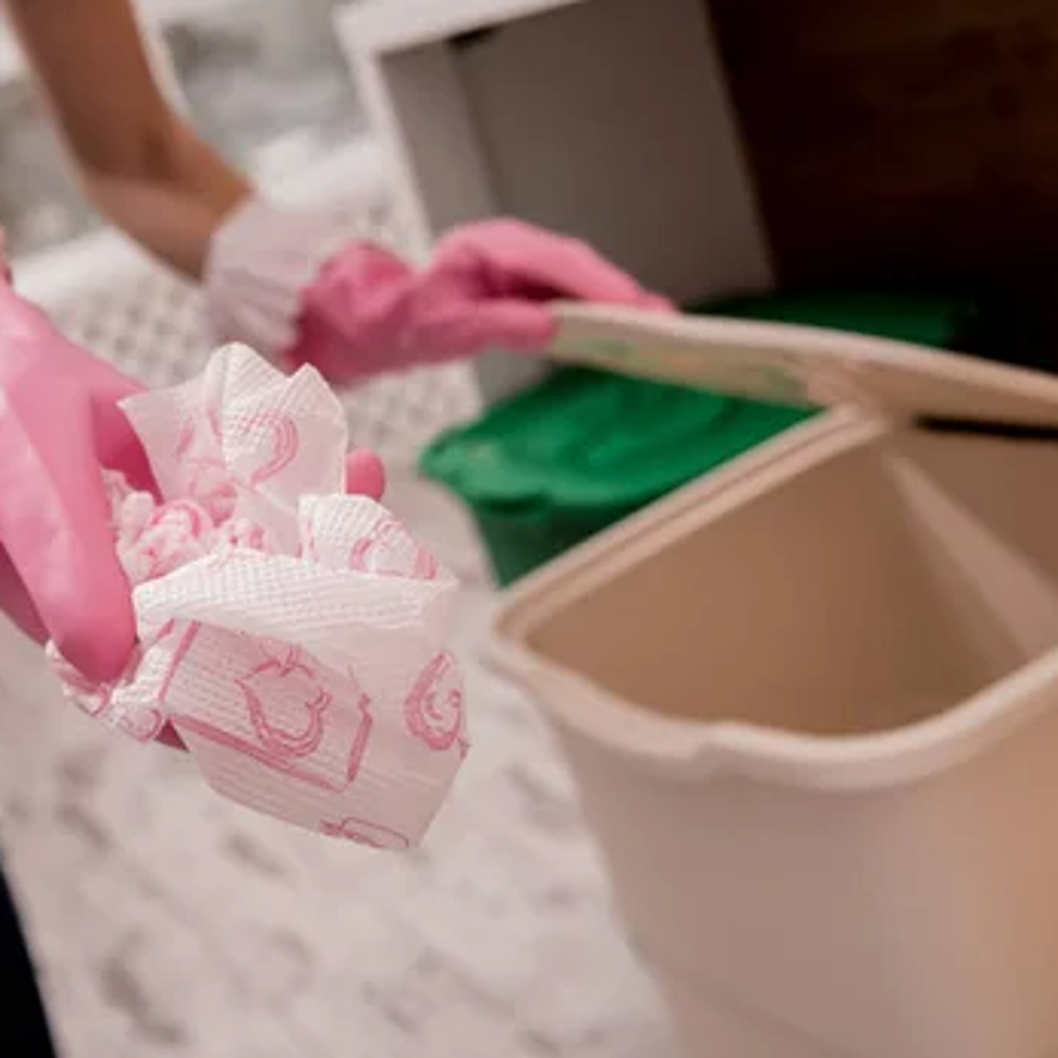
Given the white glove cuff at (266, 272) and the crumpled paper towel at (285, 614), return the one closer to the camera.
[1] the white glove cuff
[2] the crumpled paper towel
2
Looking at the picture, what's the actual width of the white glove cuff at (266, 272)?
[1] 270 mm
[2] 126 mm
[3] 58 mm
3
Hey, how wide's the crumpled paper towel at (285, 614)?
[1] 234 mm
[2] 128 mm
2
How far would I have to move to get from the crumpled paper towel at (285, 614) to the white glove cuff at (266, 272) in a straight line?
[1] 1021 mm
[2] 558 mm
2
